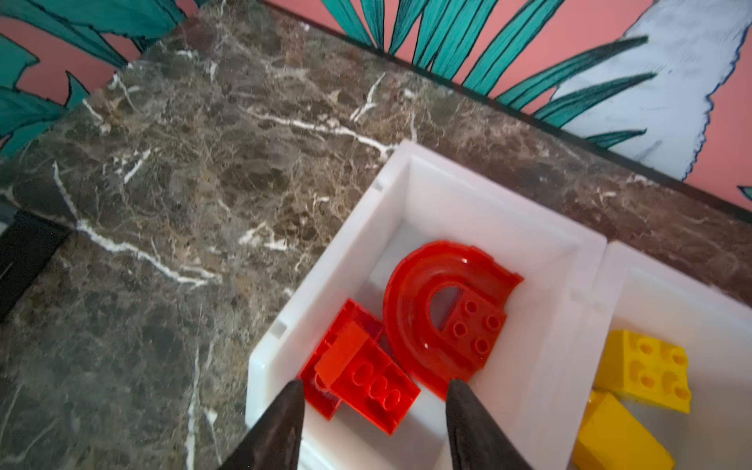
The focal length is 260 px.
the yellow lego at pixel (643,364) → the red lego at pixel (356,369) length:
157 mm
physical length of the red lego at pixel (356,369):
51 mm
